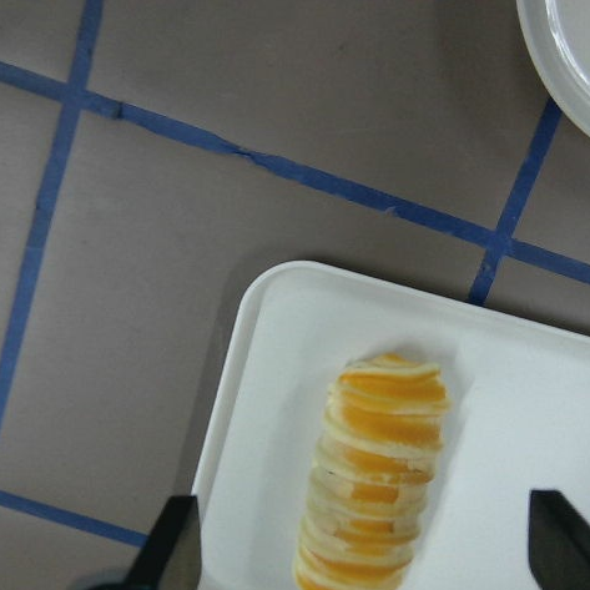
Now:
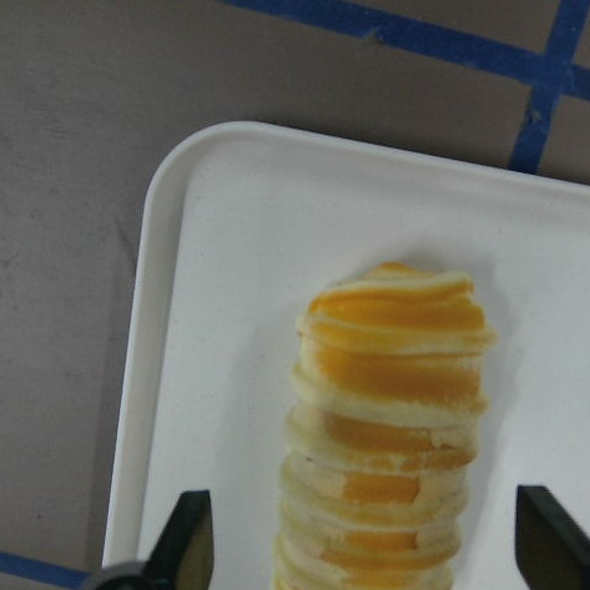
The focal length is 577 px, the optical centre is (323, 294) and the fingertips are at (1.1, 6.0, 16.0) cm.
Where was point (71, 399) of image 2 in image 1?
[169, 423]
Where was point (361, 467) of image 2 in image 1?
[364, 480]
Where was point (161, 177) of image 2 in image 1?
[252, 291]
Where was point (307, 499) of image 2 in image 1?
[327, 497]
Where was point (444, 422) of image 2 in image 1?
[416, 455]
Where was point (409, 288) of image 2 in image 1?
[402, 374]
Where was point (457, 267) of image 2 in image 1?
[431, 356]
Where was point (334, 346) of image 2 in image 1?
[354, 405]
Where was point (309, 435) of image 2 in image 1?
[332, 458]
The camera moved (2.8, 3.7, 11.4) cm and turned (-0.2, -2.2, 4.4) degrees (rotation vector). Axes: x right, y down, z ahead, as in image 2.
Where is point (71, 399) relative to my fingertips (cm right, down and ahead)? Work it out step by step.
Same point in image 1: (169, 423)
Lens distortion: small
Without the rotation = (169, 423) rotated by (0.2, 2.2, -4.4) degrees = (203, 430)
Shift in x = 203 - 71 = 132 px
Pixels from centre = 203 - 323 = -120 px
Depth = (focal length * move right - pixels from centre * move ahead) / shift = (577 * 2.8 - (-120) * 11.4) / 132 = (1615.6 - (-1368)) / 132 = 2983.6 / 132 = 22.6 cm
Right of the camera = (x - centre x) * depth / focal length = (71 - 323) * 22.6 / 577 = -9.9 cm
Down from the camera = (y - centre y) * depth / focal length = (399 - 294) * 22.6 / 577 = 4.1 cm
From the fingertips = (right, down, depth) - fingertips = (-9.9, 4.1, 22.6) - (1.1, 6.0, 16.0) = (-11.0, -1.9, 6.6) cm
Would the fingertips close on that exact spot? no
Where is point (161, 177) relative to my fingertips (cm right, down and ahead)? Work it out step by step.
Same point in image 1: (252, 291)
Lens distortion: small
Without the rotation = (252, 291) rotated by (0.2, 2.2, -4.4) degrees = (274, 294)
Shift in y = 294 - 177 = 117 px
Pixels from centre = 294 - 294 = 0 px
Depth = (focal length * move down - pixels from centre * move ahead) / shift = (577 * 3.7 - 0 * 11.4) / 117 = (2134.9 - 0) / 117 = 2134.9 / 117 = 18.2 cm
Right of the camera = (x - centre x) * depth / focal length = (161 - 323) * 18.2 / 577 = -5.1 cm
Down from the camera = (y - centre y) * depth / focal length = (177 - 294) * 18.2 / 577 = -3.7 cm
From the fingertips = (right, down, depth) - fingertips = (-5.1, -3.7, 18.2) - (1.1, 6.0, 16.0) = (-6.2, -9.7, 2.2) cm
Would the fingertips close on that exact spot? no
